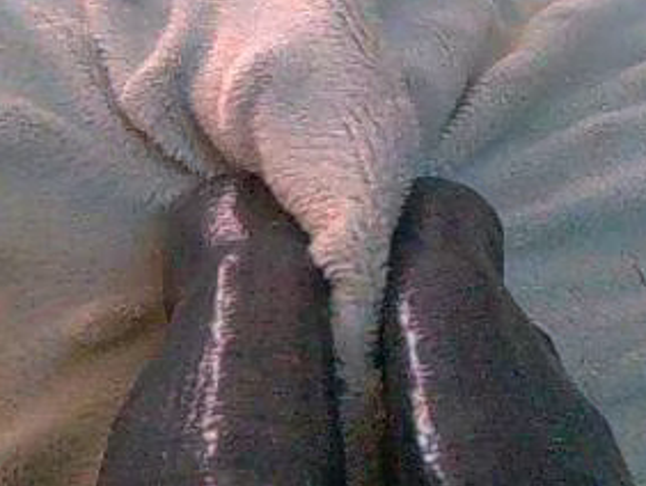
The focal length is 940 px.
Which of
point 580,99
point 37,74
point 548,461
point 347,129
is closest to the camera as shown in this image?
point 548,461

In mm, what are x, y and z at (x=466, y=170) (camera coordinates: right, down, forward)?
(17, -9, 115)

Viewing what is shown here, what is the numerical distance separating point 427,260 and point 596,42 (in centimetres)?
7.5

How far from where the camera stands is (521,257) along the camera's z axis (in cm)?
11.1

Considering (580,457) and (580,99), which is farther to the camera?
(580,99)

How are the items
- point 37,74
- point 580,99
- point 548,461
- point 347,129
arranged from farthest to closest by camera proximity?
point 580,99 → point 37,74 → point 347,129 → point 548,461

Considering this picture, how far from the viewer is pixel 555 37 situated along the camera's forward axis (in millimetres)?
132

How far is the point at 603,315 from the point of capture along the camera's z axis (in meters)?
0.107

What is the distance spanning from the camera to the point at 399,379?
6.8 centimetres

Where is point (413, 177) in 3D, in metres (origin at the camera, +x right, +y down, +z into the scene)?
(0.008, -0.006, 0.088)

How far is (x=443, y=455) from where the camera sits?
63 mm

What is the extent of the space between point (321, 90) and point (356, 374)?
0.029 m

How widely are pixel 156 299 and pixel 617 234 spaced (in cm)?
5.7

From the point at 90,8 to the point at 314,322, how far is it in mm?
63

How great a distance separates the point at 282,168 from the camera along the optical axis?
8.6cm

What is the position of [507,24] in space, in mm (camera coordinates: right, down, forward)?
(27, -32, 136)

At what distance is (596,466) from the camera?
6.4 centimetres

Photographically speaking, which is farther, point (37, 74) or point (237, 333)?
point (37, 74)

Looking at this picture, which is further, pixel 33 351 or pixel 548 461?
pixel 33 351

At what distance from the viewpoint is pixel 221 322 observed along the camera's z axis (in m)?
0.069

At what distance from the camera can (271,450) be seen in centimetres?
6.1

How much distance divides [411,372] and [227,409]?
0.044 ft
